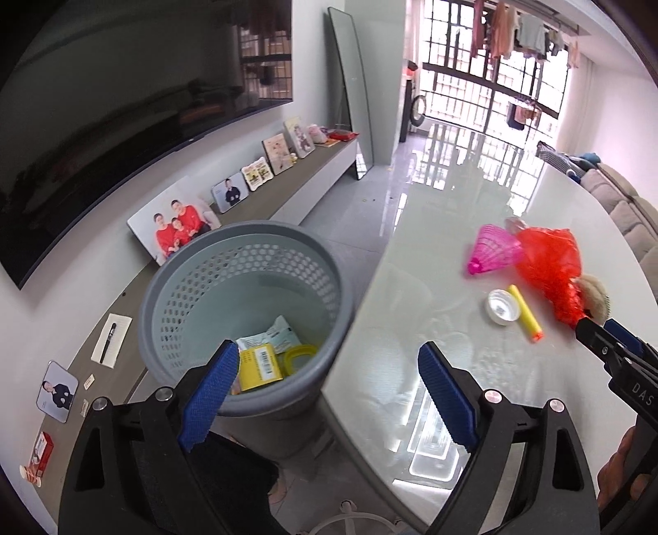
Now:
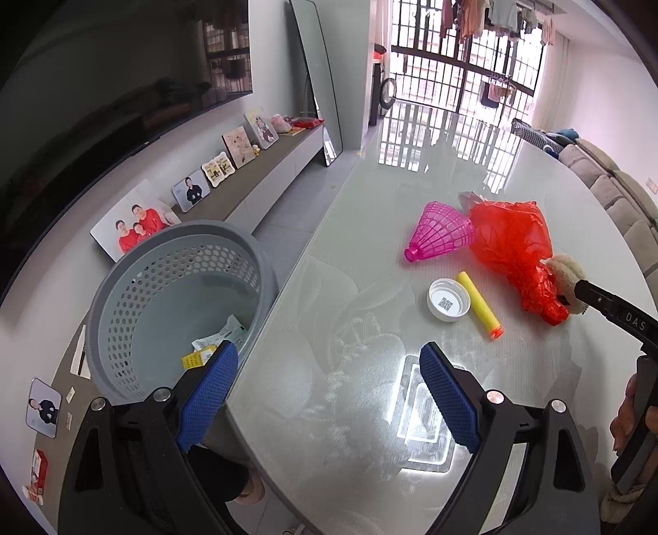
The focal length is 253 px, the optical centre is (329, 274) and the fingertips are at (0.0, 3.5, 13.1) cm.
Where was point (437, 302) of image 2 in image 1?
[494, 309]
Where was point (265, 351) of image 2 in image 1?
[359, 344]
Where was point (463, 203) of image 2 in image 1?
[507, 226]
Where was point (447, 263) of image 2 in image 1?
[497, 277]
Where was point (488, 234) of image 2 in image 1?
[532, 255]
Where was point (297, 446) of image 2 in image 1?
[391, 428]
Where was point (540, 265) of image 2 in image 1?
[571, 282]
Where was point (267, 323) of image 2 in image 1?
[357, 320]
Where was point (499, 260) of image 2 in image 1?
[538, 277]
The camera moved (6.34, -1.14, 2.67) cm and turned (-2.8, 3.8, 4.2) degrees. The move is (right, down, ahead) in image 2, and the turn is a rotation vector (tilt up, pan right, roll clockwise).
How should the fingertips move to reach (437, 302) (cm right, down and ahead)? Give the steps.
Match in image 1: (494, 309)
Lens distortion: too large to triangulate
Estimated depth ≈ 20.7 cm
Right of the camera ≈ 9.6 cm
Down from the camera ≈ 2.5 cm
Offset = (right, down, depth) − fingertips = (9.6, 2.5, 20.7) − (0.0, 3.5, 13.1) = (9.6, -1.0, 7.6) cm
Between the fingers? no
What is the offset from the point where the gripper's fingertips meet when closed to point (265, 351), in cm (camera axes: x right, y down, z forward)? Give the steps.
Match in image 1: (359, 344)
Lens distortion: small
Without the rotation = (359, 344) rotated by (2.8, -3.8, -4.2) degrees = (346, 329)
Parallax in x = 346 − 265 = 81 px
Pixels from centre = 346 − 329 = 17 px
Depth = (focal length × move right − pixels from centre × move ahead) ÷ parallax = (253 × 6.34 − 17 × 2.67) ÷ 81 = (1604.02 − 45.39) ÷ 81 = 1558.63 ÷ 81 = 19.2 cm
Right of the camera ≈ -5.1 cm
Down from the camera ≈ 6.2 cm
Offset = (right, down, depth) − fingertips = (-5.1, 6.2, 19.2) − (0.0, 3.5, 13.1) = (-5.1, 2.7, 6.1) cm
Between the fingers? no
